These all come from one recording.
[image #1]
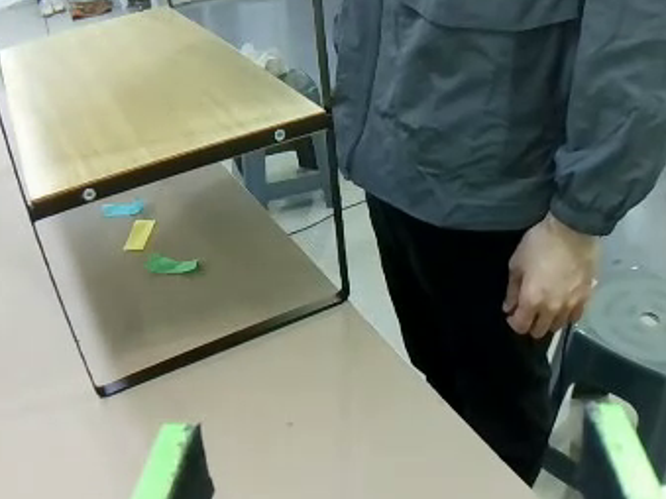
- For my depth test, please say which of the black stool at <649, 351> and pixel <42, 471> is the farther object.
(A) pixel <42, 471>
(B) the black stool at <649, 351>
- (B) the black stool at <649, 351>
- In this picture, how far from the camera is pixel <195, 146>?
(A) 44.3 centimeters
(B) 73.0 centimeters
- (A) 44.3 centimeters
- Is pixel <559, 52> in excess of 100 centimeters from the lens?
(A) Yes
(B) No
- (B) No
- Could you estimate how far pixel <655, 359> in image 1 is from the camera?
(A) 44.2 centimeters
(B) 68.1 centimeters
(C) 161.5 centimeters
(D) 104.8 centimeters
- (D) 104.8 centimeters
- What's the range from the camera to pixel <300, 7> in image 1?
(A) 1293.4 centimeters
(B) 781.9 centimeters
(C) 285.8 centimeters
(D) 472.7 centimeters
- (C) 285.8 centimeters
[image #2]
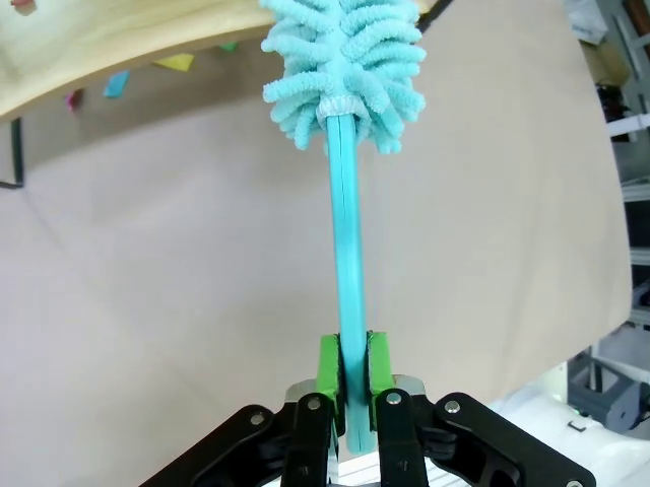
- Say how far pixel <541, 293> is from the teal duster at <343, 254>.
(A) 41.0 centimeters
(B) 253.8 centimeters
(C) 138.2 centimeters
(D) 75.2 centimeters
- (A) 41.0 centimeters
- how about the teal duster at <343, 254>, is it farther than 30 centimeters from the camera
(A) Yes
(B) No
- (B) No
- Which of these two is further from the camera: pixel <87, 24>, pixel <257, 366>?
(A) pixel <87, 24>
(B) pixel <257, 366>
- (B) pixel <257, 366>
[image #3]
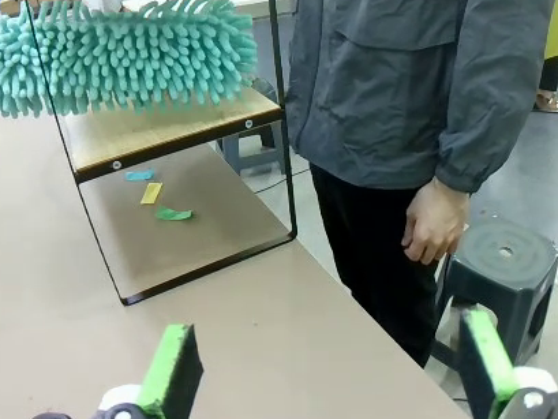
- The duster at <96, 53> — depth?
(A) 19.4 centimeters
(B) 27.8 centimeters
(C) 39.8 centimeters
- (C) 39.8 centimeters
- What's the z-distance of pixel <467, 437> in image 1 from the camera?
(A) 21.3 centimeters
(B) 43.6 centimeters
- (B) 43.6 centimeters
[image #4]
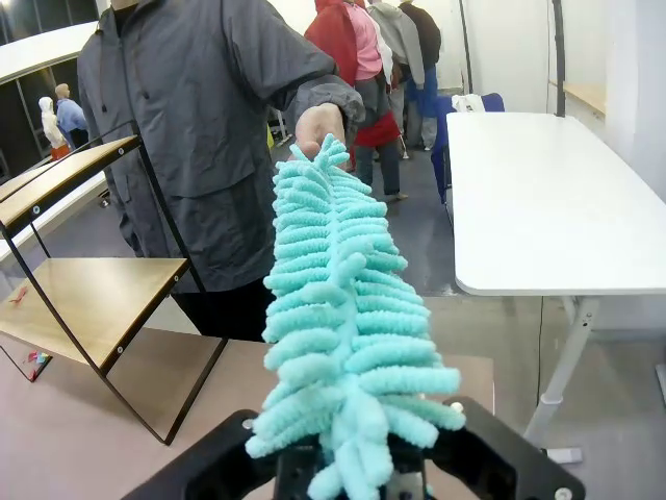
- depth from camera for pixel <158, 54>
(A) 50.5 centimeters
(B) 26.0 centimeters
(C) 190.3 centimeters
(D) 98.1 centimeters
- (A) 50.5 centimeters
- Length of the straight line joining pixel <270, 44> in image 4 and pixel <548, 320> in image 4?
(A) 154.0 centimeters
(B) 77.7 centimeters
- (A) 154.0 centimeters
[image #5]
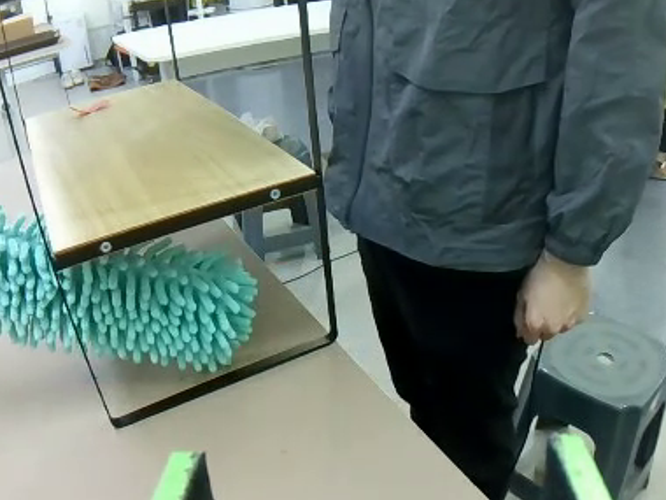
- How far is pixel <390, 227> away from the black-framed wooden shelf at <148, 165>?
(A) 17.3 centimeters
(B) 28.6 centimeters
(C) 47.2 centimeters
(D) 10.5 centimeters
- (B) 28.6 centimeters
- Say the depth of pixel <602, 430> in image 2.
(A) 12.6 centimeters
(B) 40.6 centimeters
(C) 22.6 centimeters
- (B) 40.6 centimeters
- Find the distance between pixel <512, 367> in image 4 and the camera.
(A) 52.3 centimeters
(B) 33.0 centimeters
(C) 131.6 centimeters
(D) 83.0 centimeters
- (C) 131.6 centimeters
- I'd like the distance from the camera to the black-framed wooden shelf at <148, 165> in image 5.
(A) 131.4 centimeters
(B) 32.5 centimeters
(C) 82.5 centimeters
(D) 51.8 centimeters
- (D) 51.8 centimeters
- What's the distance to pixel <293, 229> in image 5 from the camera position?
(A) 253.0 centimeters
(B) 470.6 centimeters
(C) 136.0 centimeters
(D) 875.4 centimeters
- (A) 253.0 centimeters
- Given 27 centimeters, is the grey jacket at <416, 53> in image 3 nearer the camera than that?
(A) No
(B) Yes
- (A) No
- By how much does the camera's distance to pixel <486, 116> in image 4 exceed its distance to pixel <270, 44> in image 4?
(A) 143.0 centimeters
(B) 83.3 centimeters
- (B) 83.3 centimeters
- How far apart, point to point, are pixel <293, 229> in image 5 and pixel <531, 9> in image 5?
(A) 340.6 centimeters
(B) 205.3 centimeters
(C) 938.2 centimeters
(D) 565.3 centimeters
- (B) 205.3 centimeters
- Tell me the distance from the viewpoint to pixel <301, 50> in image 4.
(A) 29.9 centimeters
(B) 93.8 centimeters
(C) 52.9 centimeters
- (C) 52.9 centimeters
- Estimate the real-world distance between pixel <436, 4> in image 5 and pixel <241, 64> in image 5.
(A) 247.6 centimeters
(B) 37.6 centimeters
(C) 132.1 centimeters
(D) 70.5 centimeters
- (C) 132.1 centimeters
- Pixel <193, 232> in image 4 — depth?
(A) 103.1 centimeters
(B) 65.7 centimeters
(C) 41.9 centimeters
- (B) 65.7 centimeters
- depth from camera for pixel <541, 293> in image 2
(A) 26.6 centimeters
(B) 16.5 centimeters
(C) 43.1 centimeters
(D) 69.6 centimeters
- (C) 43.1 centimeters
